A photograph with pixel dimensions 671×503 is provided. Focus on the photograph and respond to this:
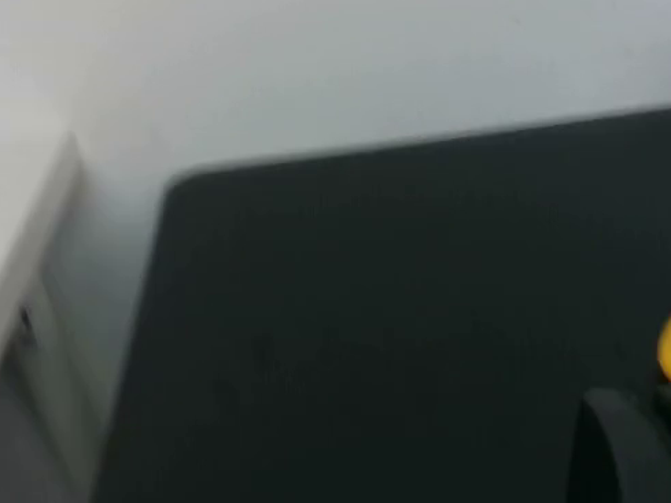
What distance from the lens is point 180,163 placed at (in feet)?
2.371

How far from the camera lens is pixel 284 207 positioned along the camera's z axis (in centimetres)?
64.8

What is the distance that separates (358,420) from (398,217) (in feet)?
0.692

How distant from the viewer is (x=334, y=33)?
2.183 feet

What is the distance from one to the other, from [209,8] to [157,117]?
104mm

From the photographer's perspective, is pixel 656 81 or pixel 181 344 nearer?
pixel 181 344

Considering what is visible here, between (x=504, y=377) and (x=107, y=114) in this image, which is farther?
(x=107, y=114)

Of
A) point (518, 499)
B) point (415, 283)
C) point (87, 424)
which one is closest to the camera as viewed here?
point (518, 499)

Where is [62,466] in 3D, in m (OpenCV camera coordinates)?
(-0.291, 0.230, 0.894)

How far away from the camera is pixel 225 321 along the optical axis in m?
0.529

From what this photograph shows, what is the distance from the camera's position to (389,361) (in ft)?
1.573

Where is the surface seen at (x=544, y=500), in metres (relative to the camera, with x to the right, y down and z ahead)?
(0.095, 0.114, 0.386)

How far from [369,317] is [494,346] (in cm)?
8.0

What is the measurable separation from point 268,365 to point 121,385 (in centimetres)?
8.6

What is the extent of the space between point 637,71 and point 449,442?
1.391 ft

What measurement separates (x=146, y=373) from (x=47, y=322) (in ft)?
1.073

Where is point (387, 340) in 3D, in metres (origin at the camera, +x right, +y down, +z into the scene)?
(0.031, 0.053, 0.495)

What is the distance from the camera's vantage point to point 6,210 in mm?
595

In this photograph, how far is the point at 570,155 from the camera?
666 mm

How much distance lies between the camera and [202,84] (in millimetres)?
682

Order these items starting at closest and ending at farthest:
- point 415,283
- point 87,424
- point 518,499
point 518,499 → point 415,283 → point 87,424

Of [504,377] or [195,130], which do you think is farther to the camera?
[195,130]

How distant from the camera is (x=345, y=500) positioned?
1.306 feet
